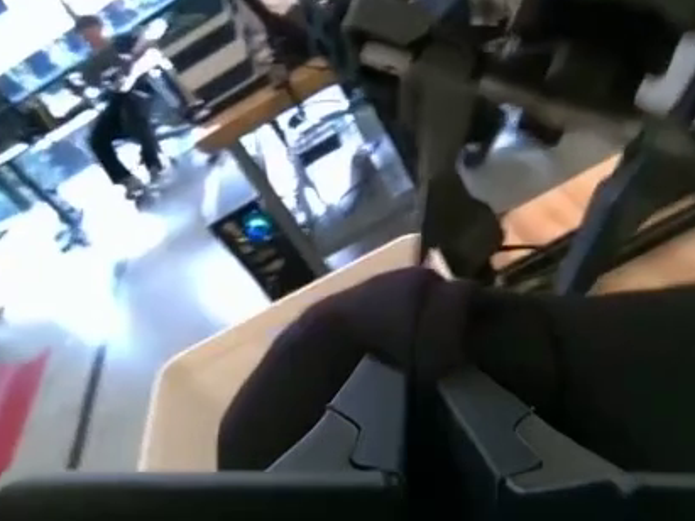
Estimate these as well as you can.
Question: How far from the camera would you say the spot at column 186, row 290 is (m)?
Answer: ~2.8 meters

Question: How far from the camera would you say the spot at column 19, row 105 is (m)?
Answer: ~3.5 meters

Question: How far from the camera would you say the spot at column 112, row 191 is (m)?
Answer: ~4.1 meters

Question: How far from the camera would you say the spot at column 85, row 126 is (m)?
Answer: ~3.7 meters

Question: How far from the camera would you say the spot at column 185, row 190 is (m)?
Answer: ~3.7 meters

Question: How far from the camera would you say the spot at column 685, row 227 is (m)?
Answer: ~0.6 meters

